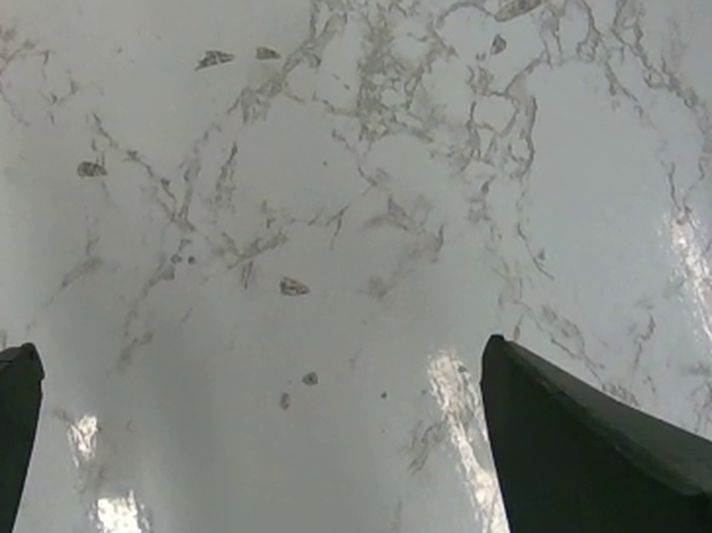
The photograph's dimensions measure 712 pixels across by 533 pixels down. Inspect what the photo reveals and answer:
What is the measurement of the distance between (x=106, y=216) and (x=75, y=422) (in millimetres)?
74

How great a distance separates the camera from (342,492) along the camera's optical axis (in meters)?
0.274

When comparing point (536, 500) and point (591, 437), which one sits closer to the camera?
point (591, 437)

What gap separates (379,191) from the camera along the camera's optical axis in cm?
29.3

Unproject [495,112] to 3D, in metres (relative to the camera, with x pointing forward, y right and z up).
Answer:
(0.307, 0.053, 0.060)

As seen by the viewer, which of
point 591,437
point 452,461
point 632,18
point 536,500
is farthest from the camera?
point 632,18

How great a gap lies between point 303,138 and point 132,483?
0.458 feet

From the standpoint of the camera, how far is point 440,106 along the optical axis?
0.303 meters

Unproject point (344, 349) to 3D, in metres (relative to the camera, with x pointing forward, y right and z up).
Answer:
(0.281, -0.005, -0.030)

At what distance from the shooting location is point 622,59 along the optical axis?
321 millimetres

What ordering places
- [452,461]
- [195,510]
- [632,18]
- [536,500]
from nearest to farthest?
[536,500] → [195,510] → [452,461] → [632,18]

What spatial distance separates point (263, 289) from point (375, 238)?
1.81 inches

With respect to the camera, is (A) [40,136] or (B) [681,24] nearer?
(A) [40,136]

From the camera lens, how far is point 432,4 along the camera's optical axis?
308mm

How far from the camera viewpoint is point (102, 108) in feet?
0.907

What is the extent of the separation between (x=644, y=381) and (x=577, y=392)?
0.658 ft

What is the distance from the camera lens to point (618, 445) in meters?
0.097

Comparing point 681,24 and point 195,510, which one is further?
point 681,24

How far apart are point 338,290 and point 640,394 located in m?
0.121

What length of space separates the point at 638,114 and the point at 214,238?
175 millimetres

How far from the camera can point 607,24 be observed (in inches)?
12.68

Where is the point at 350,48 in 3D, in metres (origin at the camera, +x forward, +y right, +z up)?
(0.299, -0.003, 0.085)

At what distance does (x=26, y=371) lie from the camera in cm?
13.4
